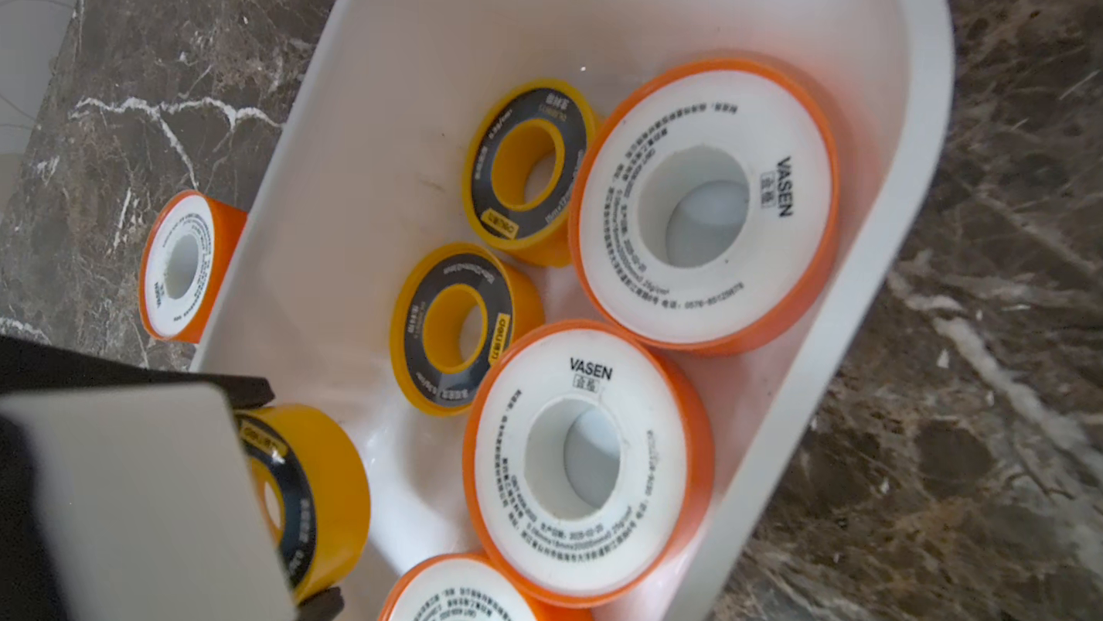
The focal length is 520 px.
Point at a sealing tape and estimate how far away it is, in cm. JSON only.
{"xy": [722, 121], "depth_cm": 13.5}
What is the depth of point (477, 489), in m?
0.156
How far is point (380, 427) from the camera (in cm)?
21.0
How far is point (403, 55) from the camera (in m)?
0.163
